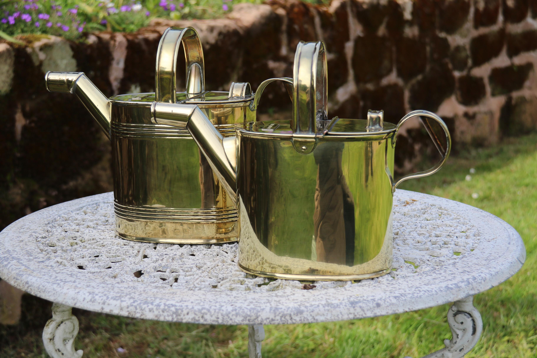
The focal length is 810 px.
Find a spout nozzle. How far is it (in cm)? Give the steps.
Location: (62, 81)
Edges: (44, 82), (83, 74)
Size in pixels = sqrt((83 - 44)^2 + (82 - 74)^2) = 40 px
True size: about 6.3 cm
Depth = focal length * true size / size in pixels = 810 * 6.3 / 40 = 127.6 cm
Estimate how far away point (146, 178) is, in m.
1.241
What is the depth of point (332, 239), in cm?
107.8
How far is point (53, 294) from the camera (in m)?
1.049
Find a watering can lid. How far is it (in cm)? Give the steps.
Location: (192, 97)
Edges: (110, 98), (253, 97)
Size in pixels = sqrt((253 - 110)^2 + (98 - 97)^2) = 143 px
True size: about 22.4 cm
Depth = focal length * true size / size in pixels = 810 * 22.4 / 143 = 126.9 cm
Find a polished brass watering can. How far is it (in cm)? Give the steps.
Location: (308, 181)
Edges: (153, 104), (392, 256)
Size in pixels = sqrt((392 - 153)^2 + (256 - 104)^2) = 283 px
True size: about 38.1 cm
Depth = focal length * true size / size in pixels = 810 * 38.1 / 283 = 109.0 cm
